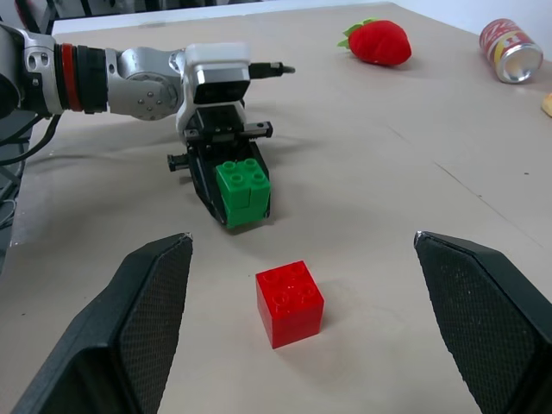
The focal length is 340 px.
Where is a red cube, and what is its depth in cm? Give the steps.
Position in the image: (290, 301)
Endpoints: (278, 267), (302, 338)
Apparent size = sqrt((302 - 278)^2 + (338 - 267)^2) = 75 px
True size ≈ 4.4 cm
Distance from the camera = focal length * true size / apparent size = 340 * 4.4 / 75 = 19.9 cm
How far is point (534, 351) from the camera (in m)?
0.06
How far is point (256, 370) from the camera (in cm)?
19.1
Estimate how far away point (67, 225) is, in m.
0.28
